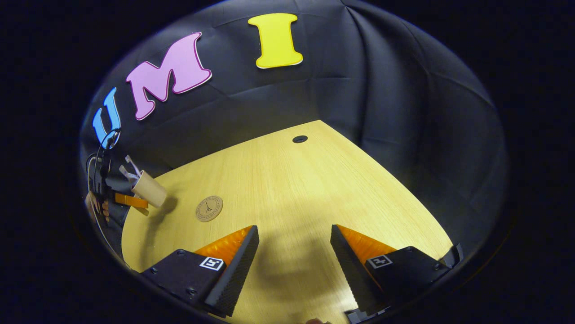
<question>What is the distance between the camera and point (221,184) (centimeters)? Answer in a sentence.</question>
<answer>The distance from the camera to point (221,184) is 38.3 centimeters.</answer>
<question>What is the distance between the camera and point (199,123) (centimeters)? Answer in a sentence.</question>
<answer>The distance from the camera to point (199,123) is 45.4 centimeters.</answer>
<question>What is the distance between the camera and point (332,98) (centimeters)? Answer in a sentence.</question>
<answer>The distance from the camera to point (332,98) is 51.0 centimeters.</answer>
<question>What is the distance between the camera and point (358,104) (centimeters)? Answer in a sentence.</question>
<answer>The distance from the camera to point (358,104) is 49.5 centimeters.</answer>
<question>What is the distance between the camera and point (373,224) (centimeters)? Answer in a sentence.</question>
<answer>The distance from the camera to point (373,224) is 19.5 centimeters.</answer>
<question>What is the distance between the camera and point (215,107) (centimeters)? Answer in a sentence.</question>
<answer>The distance from the camera to point (215,107) is 43.2 centimeters.</answer>
